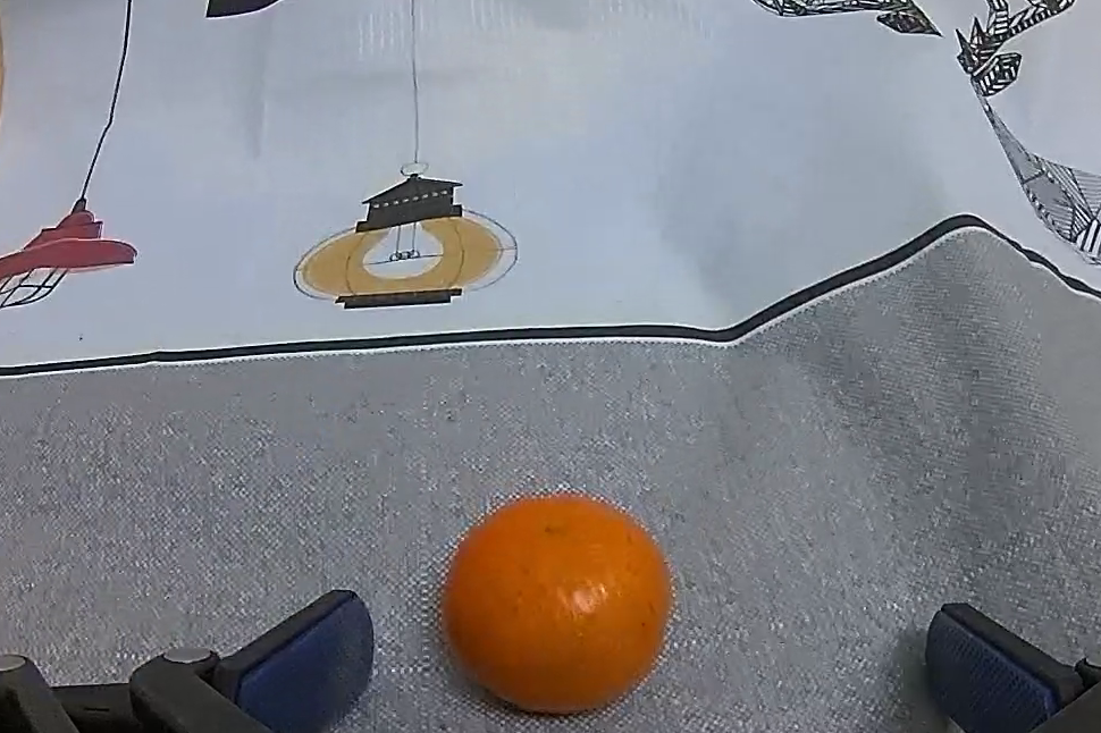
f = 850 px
How wide do my fingers need to spread to hold the small orange? I'd say 1.4 inches.
Looking at this photo, what's the depth of the small orange? It's about 5.0 inches away.
